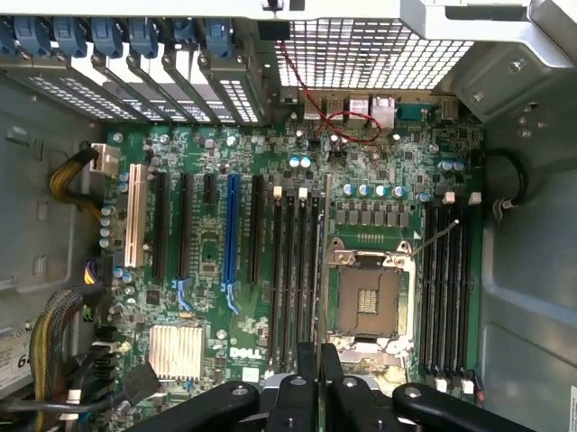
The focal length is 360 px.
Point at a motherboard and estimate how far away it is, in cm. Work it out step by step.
Location: (255, 242)
Edges: (115, 277), (480, 250)
Apparent size = √((480 − 115)² + (277 − 250)²) = 366 px
Real size ≈ 30.8 cm
Depth = focal length × real size ÷ apparent size = 360 × 30.8 ÷ 366 = 30.3 cm
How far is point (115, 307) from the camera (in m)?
0.301
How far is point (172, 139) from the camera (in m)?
0.310
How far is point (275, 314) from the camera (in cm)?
29.7
